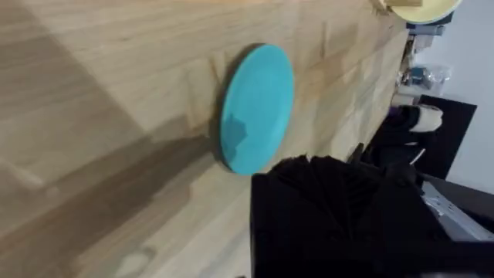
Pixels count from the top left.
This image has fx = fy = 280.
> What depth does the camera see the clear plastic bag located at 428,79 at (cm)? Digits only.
214.3
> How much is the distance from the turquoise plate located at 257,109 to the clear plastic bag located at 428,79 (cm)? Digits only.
239.0
